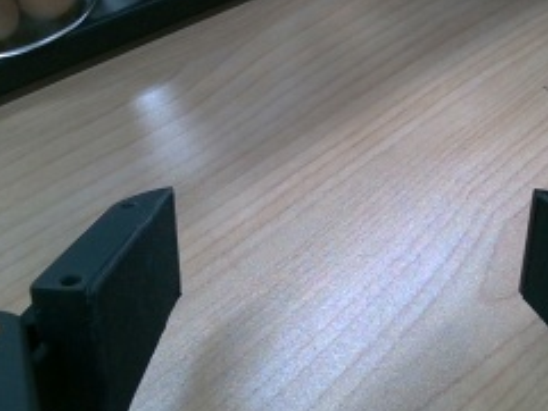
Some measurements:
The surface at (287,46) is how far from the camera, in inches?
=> Somewhere near 6.4 inches.
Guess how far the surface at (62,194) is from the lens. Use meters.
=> Around 0.131 meters.
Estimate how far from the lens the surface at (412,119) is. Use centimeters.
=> 13.5 centimeters or so.
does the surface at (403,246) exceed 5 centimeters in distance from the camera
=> yes
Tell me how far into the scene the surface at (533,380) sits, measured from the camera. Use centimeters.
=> It's about 9.0 centimeters away.
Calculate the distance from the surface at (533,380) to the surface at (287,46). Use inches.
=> It's about 4.7 inches.
